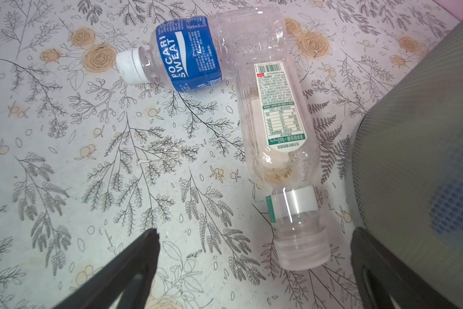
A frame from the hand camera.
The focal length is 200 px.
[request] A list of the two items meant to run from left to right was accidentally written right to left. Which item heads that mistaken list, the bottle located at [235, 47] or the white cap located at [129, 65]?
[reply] the bottle
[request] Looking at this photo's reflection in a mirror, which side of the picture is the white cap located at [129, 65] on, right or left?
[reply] right
